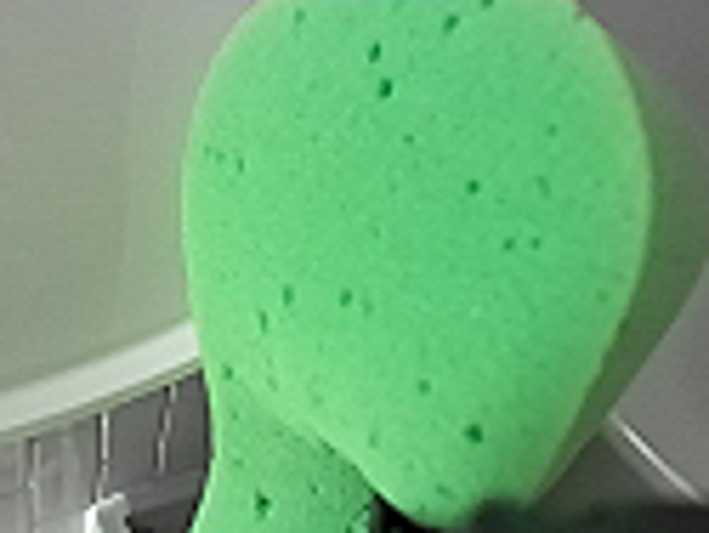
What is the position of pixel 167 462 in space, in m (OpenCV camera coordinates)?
(-0.276, 0.289, 0.718)

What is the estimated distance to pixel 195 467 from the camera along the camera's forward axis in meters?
0.77

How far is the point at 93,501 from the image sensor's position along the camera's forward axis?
65.7cm

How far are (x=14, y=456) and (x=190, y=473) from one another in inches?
10.98

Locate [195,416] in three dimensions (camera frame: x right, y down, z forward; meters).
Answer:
(-0.231, 0.219, 0.711)

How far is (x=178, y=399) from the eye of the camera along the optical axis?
0.67 m

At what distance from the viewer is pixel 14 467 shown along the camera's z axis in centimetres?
55.2

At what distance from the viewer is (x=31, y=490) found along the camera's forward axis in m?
0.58

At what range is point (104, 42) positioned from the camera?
0.662ft

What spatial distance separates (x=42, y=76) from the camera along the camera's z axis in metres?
0.20

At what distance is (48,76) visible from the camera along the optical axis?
0.649 ft

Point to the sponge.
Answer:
[416, 257]
